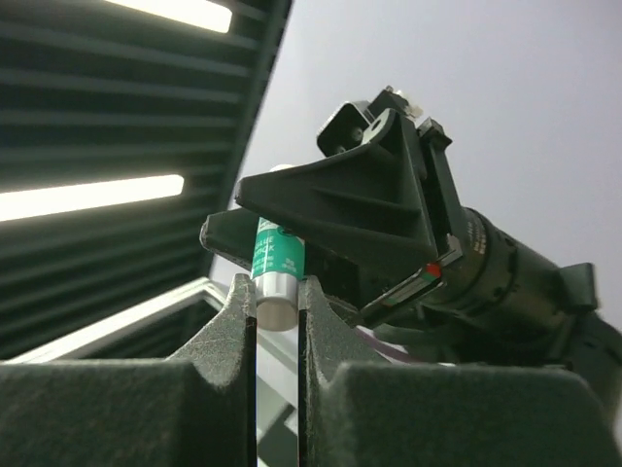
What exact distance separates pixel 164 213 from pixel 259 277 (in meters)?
3.44

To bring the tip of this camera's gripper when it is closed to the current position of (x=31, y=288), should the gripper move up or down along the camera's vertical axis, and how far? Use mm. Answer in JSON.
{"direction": "down", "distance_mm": 346}

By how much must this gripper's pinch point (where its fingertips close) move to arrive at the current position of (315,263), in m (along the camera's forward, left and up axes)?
(0.051, -0.013, 0.014)

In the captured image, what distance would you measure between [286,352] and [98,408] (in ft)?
3.01

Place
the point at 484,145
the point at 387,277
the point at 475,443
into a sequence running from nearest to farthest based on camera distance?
1. the point at 475,443
2. the point at 387,277
3. the point at 484,145

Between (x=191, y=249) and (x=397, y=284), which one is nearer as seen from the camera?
(x=397, y=284)

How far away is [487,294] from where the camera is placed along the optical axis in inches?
8.97

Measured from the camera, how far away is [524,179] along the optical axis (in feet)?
1.99

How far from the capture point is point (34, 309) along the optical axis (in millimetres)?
2839

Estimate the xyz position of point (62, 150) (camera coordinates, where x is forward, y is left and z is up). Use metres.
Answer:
(2.428, 1.488, 0.499)

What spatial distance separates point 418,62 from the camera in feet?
2.11

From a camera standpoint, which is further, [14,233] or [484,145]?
[14,233]

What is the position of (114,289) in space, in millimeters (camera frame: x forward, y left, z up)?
(3334, 1609, -456)

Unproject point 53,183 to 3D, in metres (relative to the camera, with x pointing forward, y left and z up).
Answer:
(2.501, 1.591, 0.311)

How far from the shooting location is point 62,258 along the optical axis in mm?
2814

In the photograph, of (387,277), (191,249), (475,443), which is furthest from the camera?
(191,249)

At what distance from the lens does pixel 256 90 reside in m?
3.39

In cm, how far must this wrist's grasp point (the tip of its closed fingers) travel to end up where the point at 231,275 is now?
86.1

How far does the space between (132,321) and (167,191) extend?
253.9cm

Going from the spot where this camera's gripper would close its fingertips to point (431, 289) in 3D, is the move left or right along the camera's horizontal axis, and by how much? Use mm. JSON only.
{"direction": "right", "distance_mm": 66}

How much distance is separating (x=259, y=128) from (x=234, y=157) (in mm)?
2900

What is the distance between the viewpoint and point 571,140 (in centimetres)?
56.6

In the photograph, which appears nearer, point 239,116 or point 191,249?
point 239,116

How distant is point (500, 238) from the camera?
234 millimetres

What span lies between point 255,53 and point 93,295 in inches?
88.78

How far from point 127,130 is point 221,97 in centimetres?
78.7

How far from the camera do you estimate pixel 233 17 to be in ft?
9.60
